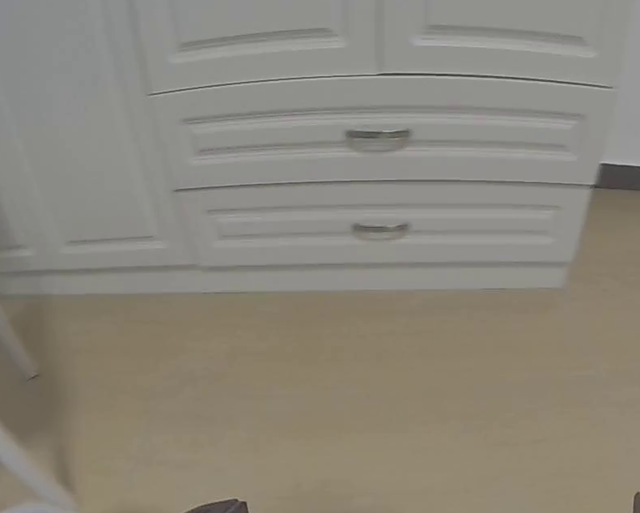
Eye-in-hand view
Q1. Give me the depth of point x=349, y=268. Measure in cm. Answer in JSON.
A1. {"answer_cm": 87.5}

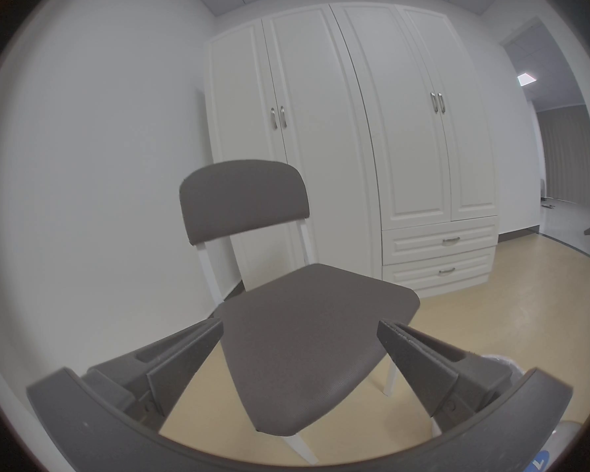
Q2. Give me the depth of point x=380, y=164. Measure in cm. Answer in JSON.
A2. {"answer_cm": 69.2}

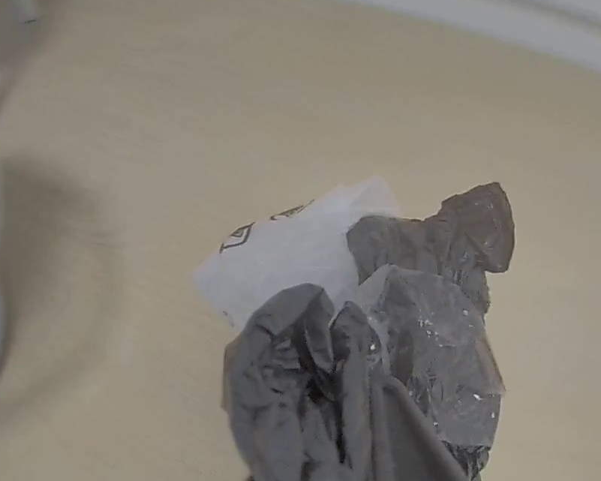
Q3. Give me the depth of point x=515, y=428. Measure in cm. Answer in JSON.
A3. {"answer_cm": 23.0}

